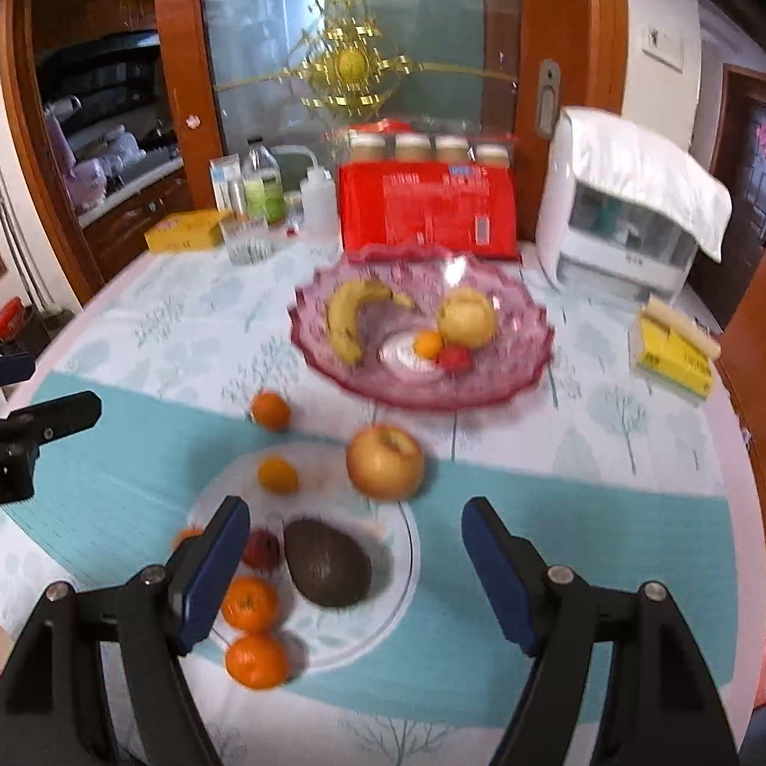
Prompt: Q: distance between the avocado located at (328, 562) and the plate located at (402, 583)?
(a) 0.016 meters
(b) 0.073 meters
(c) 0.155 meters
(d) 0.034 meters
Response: (b)

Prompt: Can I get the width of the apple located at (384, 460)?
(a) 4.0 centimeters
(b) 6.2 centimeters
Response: (b)

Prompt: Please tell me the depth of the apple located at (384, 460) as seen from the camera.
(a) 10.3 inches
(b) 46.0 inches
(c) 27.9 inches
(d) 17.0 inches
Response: (a)

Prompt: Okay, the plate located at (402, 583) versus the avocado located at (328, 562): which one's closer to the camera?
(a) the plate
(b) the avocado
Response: (b)

